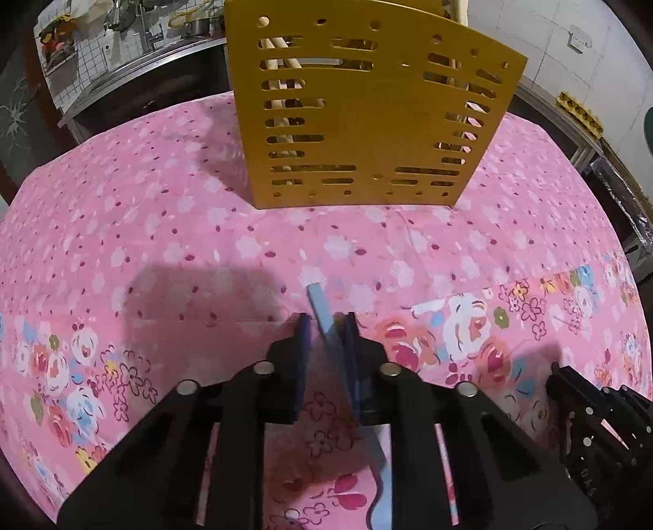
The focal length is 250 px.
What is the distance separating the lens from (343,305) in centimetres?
13.2

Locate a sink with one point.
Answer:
(122, 69)

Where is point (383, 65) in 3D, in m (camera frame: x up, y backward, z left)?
(0.086, -0.085, -0.025)

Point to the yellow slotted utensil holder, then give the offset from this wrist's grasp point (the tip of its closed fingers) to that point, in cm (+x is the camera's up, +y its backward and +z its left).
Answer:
(367,122), offset (10.5, 1.7, -2.1)

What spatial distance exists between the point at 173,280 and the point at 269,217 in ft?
0.239

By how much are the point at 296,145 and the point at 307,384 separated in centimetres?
12.1

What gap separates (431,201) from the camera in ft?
0.561

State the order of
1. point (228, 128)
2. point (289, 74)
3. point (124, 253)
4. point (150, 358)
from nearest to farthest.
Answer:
point (289, 74) < point (150, 358) < point (124, 253) < point (228, 128)

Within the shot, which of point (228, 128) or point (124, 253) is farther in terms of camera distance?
point (228, 128)

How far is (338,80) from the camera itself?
92 millimetres

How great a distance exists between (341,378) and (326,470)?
0.050 m

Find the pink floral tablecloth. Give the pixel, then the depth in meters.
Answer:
(163, 228), 0.147 meters

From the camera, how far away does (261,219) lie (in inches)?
6.14

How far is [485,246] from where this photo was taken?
15.9cm

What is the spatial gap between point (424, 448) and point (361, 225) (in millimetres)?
133

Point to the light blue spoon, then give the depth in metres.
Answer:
(319, 299), 0.132 metres

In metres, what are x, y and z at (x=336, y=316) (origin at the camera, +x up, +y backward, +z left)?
(-0.030, -0.129, -0.005)

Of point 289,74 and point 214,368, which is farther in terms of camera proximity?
point 214,368

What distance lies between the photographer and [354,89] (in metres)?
0.096

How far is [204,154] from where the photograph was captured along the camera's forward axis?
0.185 m

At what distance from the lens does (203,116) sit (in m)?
0.218
